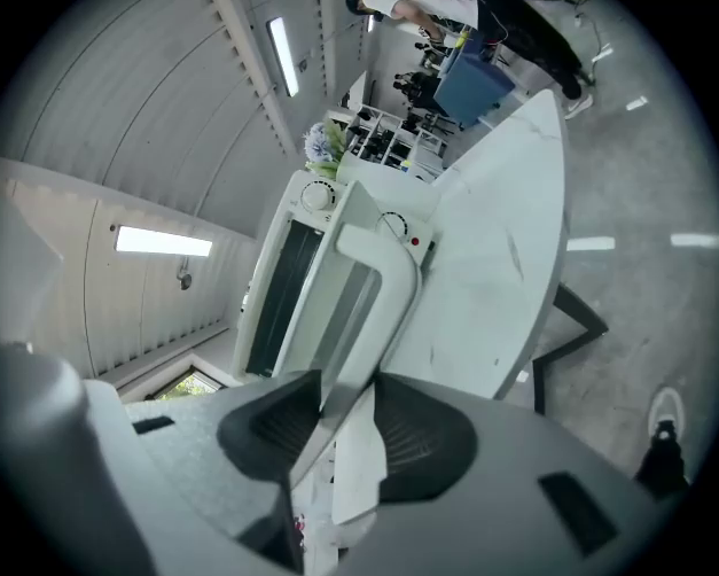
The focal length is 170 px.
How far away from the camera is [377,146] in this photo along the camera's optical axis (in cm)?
258.8

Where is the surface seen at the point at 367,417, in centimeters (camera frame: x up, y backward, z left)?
(-21.9, -25.4, -1.5)

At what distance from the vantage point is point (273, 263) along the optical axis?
0.266m

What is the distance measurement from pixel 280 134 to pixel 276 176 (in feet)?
2.736

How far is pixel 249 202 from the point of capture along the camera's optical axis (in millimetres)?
2512

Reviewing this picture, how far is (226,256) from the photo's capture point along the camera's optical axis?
8.379ft

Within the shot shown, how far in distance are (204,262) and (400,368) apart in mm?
3057

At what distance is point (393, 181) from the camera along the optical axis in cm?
34.9

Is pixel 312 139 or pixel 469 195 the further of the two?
pixel 312 139

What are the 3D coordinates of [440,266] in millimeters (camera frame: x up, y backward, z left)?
(32, -246, -122)

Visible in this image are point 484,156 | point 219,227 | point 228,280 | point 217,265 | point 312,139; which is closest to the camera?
point 484,156

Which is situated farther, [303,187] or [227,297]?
[227,297]

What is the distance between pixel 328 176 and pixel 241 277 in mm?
3454

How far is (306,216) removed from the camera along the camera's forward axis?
252 millimetres

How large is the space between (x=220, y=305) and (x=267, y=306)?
11.967ft

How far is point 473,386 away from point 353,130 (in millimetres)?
3734

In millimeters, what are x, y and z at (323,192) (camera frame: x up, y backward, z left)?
(141, -233, 51)

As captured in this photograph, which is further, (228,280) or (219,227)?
(228,280)

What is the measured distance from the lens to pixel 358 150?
265.8 cm

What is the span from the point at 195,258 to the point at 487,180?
299.2cm

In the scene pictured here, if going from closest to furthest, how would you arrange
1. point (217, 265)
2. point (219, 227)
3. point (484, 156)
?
point (484, 156) < point (219, 227) < point (217, 265)

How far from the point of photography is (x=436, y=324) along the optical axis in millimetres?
203

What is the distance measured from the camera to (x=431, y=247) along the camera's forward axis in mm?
302
